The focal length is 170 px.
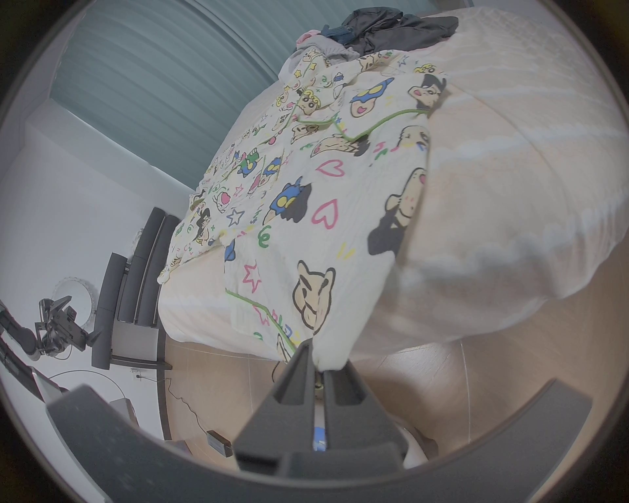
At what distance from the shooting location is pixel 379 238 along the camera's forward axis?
2.93 inches

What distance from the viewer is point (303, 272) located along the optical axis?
102 mm

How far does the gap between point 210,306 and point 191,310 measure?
0.182ft

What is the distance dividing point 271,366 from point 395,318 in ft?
2.281

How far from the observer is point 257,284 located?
0.127 m

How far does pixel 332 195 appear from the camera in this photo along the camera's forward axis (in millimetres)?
106

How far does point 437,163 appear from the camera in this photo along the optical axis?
9.0 centimetres

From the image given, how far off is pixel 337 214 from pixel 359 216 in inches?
0.68

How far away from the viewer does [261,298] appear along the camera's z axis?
122 mm

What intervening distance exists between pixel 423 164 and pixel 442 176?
0.021 m

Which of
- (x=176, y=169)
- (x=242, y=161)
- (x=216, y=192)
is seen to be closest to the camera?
(x=242, y=161)

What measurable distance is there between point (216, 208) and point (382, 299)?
0.961ft

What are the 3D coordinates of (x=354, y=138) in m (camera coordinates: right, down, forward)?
(0.035, -0.098, 0.128)

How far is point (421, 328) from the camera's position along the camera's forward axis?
0.093 m

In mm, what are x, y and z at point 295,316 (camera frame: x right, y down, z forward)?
(-11, 39, 99)

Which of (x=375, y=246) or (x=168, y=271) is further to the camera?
(x=168, y=271)

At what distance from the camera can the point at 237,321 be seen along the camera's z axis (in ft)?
0.481

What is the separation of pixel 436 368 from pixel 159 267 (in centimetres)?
205.8

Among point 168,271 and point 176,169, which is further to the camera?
point 176,169

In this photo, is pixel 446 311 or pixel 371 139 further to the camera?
pixel 371 139

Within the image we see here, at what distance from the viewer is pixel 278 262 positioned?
0.117 metres

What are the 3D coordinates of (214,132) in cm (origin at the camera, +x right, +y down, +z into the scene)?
(-101.0, -119.5, 133.6)

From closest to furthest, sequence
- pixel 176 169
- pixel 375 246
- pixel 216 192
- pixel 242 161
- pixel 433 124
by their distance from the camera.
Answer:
pixel 375 246
pixel 433 124
pixel 242 161
pixel 216 192
pixel 176 169
